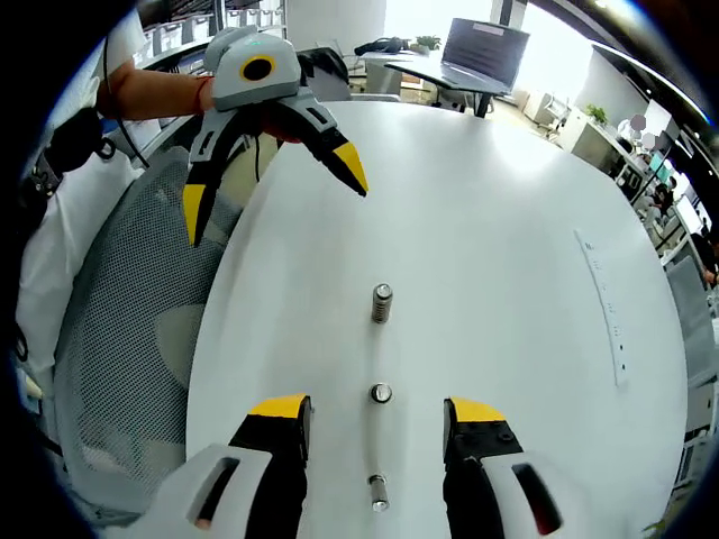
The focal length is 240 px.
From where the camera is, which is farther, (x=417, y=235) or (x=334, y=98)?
(x=334, y=98)

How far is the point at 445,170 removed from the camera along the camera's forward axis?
35.6 centimetres

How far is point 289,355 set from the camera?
21.2cm

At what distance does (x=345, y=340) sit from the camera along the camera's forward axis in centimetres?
22.1

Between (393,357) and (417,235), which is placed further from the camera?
(417,235)

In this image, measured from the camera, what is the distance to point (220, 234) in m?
0.29

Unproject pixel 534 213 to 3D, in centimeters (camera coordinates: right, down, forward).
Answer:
(27.8, -12.3, 32.4)

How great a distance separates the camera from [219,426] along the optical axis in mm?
170

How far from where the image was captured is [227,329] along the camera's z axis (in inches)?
8.59

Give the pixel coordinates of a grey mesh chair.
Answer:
[124,337]

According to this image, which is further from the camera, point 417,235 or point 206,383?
point 417,235

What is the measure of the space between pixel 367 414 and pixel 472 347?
12.2 cm

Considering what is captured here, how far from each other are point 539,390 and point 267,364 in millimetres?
289

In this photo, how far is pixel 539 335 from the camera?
0.23m

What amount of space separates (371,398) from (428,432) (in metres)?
0.06

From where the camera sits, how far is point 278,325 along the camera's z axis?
0.23 m

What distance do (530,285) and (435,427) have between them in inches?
8.23

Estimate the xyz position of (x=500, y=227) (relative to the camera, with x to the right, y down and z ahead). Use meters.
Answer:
(0.186, -0.085, 0.300)
